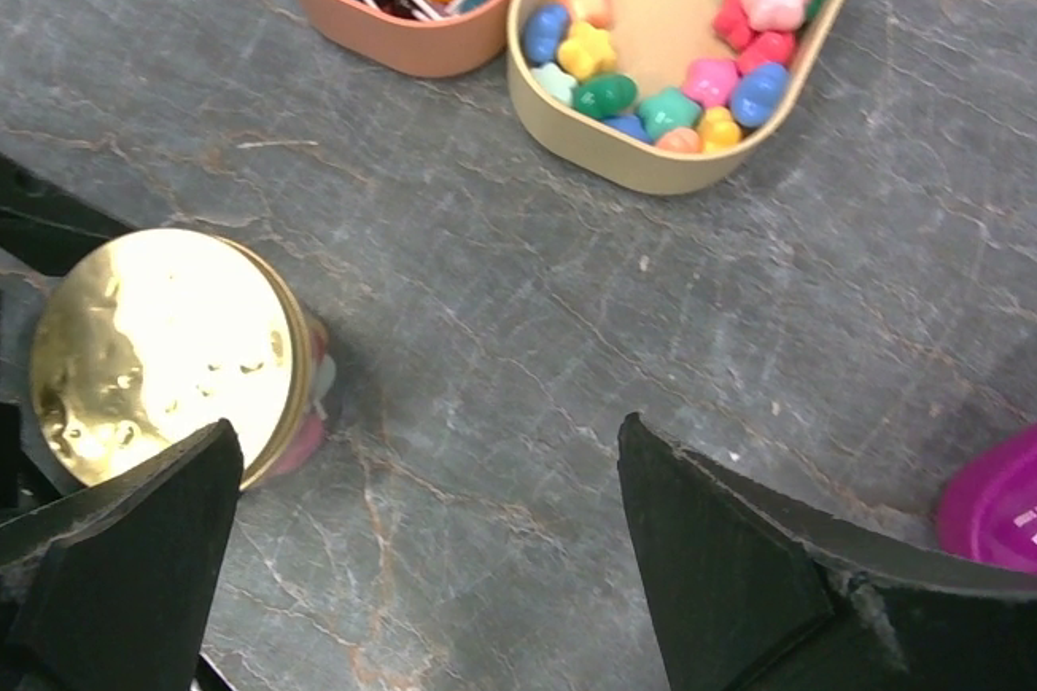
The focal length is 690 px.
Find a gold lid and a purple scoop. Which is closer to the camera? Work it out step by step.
Gold lid: at (169, 347), depth: about 19.8 cm
Purple scoop: at (1026, 502), depth: about 22.4 cm
Comparison: 19.8 < 22.4
Answer: gold lid
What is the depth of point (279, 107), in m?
0.286
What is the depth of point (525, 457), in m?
0.259
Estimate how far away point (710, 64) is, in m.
0.258
